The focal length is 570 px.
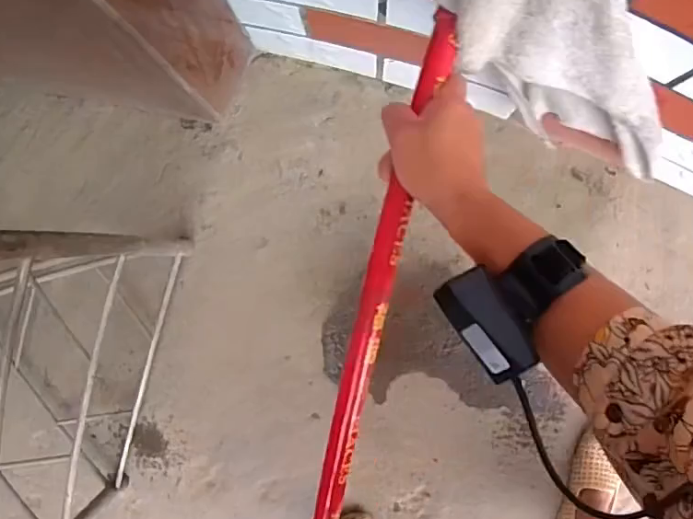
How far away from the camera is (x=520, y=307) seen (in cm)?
33.3

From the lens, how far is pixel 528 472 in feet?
2.833

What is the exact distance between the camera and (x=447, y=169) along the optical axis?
0.366 metres

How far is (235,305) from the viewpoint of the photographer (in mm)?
876

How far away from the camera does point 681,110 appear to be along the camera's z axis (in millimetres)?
565

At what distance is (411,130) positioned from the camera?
14.71 inches
